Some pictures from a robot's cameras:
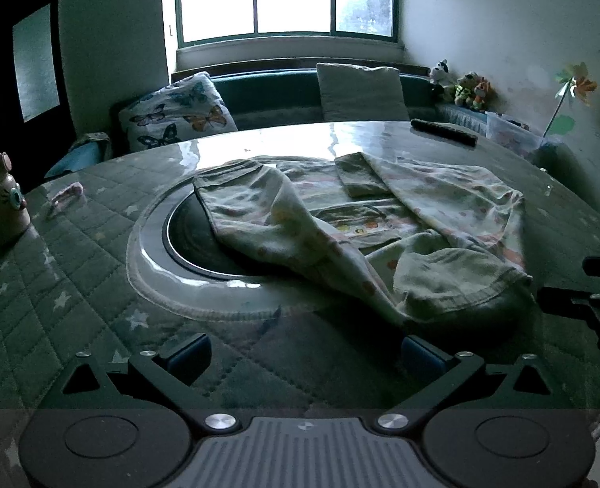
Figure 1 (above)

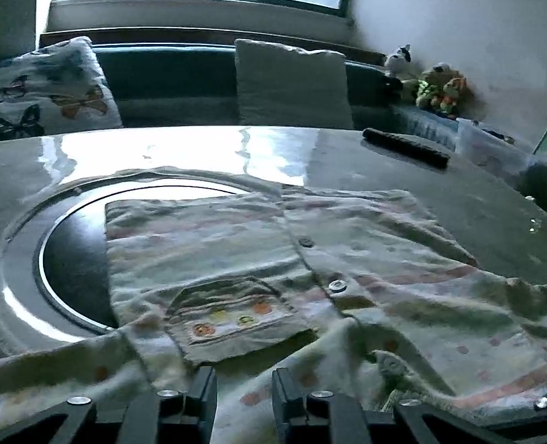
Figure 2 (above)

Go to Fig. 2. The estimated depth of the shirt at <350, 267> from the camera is 12.7 inches.
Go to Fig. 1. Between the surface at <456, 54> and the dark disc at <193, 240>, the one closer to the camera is the dark disc at <193, 240>.
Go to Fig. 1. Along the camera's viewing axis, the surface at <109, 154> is 54.9 inches out.
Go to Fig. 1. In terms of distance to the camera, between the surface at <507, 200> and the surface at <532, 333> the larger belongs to the surface at <507, 200>.
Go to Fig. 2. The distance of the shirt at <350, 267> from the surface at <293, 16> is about 108.8 inches.
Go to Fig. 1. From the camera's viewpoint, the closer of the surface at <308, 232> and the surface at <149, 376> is the surface at <149, 376>.
